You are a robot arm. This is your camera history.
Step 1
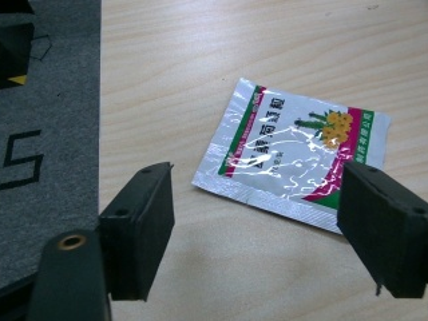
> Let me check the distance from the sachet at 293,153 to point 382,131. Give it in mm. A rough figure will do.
Roughly 49 mm in a straight line.
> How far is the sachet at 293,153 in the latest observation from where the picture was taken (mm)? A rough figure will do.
Roughly 136 mm from the viewpoint.
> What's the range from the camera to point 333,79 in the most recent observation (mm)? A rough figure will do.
It's 165 mm away.
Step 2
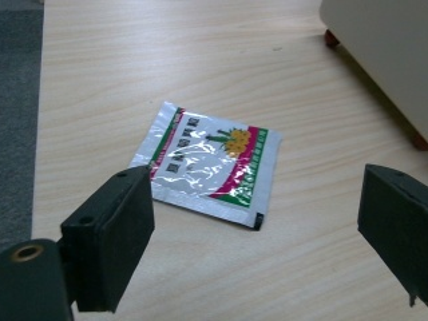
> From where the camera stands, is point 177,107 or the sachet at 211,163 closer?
It looks like the sachet at 211,163 is nearer.
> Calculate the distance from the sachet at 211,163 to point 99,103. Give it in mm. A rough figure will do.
About 91 mm.
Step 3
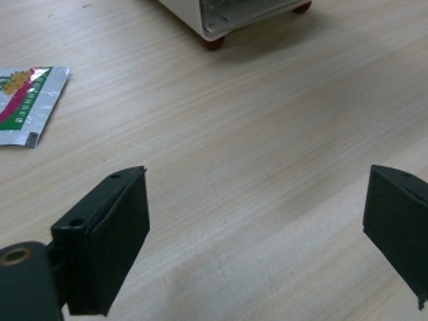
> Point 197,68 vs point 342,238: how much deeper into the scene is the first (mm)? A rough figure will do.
My estimate is 80 mm.
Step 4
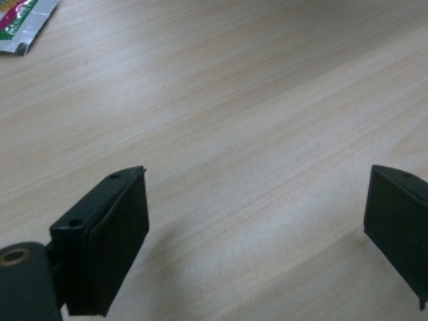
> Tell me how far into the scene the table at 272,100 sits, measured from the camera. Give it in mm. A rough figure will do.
The camera is 146 mm from the table at 272,100.
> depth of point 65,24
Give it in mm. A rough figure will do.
Point 65,24 sits about 207 mm away.
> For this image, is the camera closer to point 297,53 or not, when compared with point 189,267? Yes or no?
no
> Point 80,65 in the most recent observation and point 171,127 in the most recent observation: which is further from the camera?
Point 80,65 in the most recent observation lies farther out.
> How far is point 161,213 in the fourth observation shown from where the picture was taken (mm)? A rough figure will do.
That's 119 mm.
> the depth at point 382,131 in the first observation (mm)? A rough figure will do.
It's 141 mm away.
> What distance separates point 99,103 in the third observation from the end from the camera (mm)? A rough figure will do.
I'd estimate 203 mm.
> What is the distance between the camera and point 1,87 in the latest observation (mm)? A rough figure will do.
Estimated at 174 mm.
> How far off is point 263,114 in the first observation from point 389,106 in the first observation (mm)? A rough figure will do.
Around 71 mm, point to point.
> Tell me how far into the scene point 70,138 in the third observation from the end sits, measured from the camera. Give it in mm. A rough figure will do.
186 mm.
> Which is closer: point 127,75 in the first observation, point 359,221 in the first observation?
Point 359,221 in the first observation is in front.
